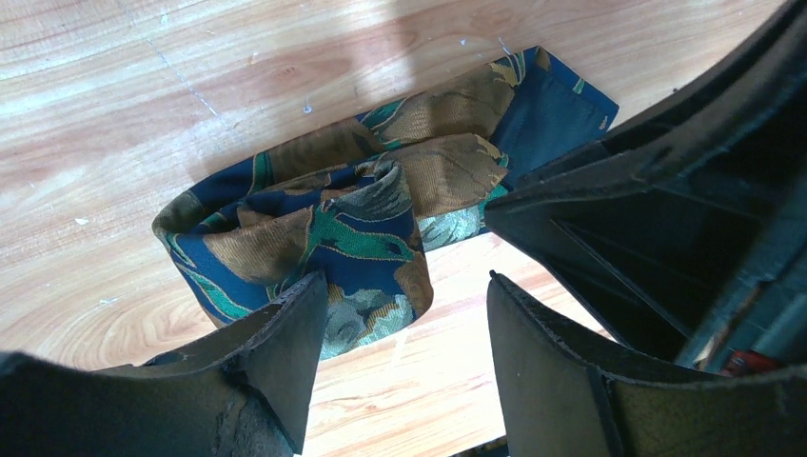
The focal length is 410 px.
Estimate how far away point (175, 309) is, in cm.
19.5
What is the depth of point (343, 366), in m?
0.232
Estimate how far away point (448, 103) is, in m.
0.168
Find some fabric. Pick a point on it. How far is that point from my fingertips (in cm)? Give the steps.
Where the fingertips would meet: pixel (407, 280), depth ≈ 14.9 cm
Fabric: pixel (368, 192), depth ≈ 14.0 cm
Ahead = object depth - fingertip depth = 14.0 - 14.9 = -0.9 cm
Right of the fingertips ≈ -1.3 cm
Down from the fingertips ≈ -3.1 cm
Distance = √(ahead² + right² + down²) = √((-0.9)² + (-1.3)² + (-3.1)²) = 3.5 cm
